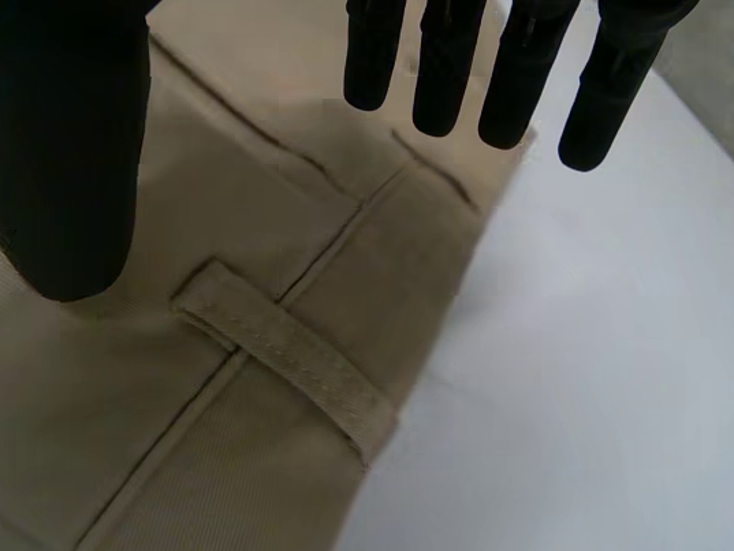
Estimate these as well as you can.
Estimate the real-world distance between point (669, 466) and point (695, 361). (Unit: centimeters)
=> approx. 7.6 centimeters
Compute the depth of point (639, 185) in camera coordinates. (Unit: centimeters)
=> approx. 37.7 centimeters
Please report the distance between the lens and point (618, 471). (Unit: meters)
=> approx. 0.232 meters
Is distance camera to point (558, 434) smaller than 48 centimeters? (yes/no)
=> yes
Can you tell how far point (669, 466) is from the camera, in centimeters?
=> approx. 24.6 centimeters
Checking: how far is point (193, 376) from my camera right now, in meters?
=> approx. 0.154 meters
